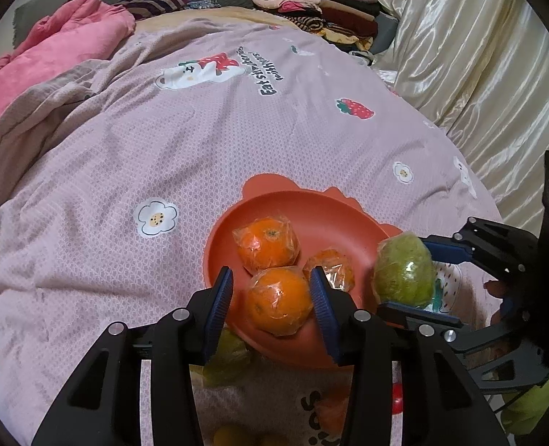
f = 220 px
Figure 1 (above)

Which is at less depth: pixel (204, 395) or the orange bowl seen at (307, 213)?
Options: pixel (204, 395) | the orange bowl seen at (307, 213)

pixel (204, 395)

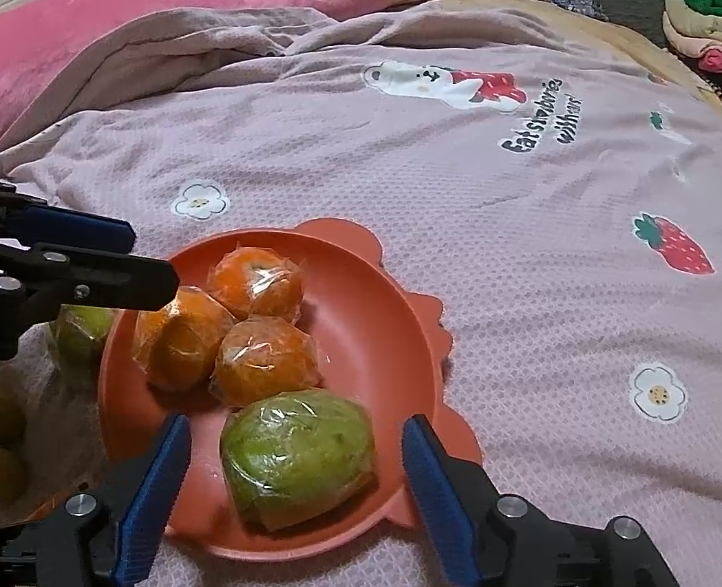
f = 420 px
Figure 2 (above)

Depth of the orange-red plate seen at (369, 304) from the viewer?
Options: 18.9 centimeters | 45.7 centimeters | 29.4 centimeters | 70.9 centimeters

18.9 centimeters

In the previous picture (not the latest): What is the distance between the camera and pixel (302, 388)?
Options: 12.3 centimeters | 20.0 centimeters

12.3 centimeters

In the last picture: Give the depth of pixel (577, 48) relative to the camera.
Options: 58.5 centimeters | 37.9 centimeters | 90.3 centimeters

58.5 centimeters

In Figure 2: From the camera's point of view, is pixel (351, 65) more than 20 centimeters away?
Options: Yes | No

Yes

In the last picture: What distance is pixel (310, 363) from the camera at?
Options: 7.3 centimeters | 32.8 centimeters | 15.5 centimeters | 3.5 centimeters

15.5 centimeters

